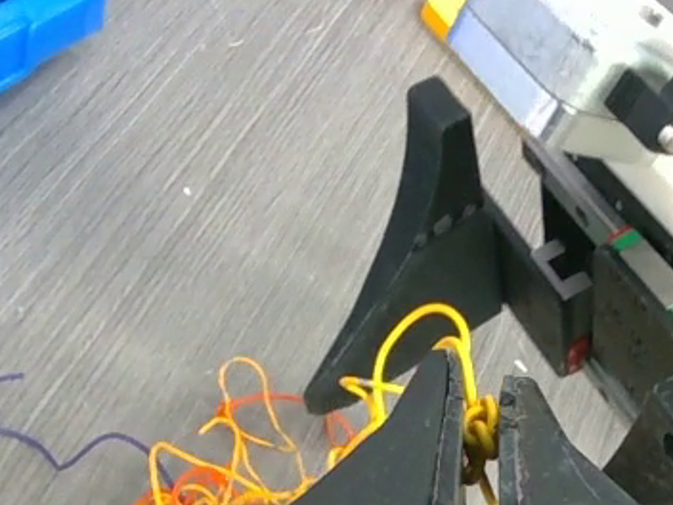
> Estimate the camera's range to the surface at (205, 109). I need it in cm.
45.0 cm
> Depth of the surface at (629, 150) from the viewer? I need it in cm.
16.1 cm
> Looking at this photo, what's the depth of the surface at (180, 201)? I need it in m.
0.426 m
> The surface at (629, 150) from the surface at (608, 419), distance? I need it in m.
0.323 m
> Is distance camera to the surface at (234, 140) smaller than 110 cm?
yes
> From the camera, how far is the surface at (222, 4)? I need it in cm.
48.0 cm
